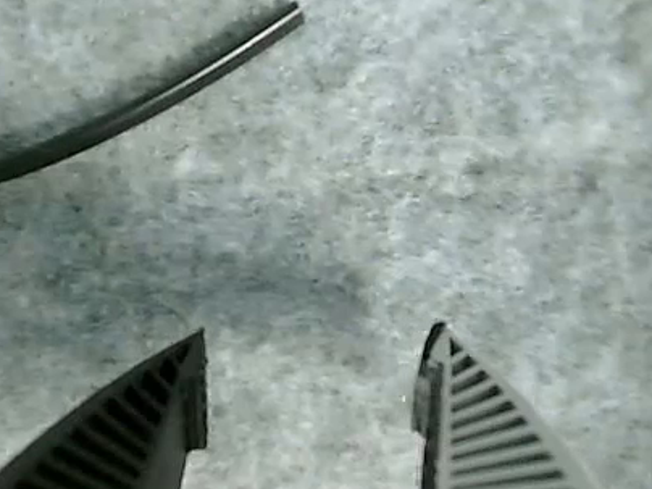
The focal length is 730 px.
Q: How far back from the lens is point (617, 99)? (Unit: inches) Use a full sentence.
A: From the lens, point (617, 99) is about 5.5 in away.
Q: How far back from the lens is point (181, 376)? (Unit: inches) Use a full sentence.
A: From the lens, point (181, 376) is about 4.5 in away.
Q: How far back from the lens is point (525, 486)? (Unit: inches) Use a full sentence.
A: From the lens, point (525, 486) is about 3.5 in away.
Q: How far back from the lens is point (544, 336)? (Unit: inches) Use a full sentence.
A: From the lens, point (544, 336) is about 5.6 in away.
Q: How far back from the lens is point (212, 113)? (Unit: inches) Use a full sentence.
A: From the lens, point (212, 113) is about 5.3 in away.
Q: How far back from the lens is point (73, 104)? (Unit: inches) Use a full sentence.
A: From the lens, point (73, 104) is about 5.2 in away.
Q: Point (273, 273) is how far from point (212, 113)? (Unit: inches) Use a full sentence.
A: Between point (212, 113) and point (273, 273), the distance is 1.3 in.
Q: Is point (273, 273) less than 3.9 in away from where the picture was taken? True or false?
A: False.
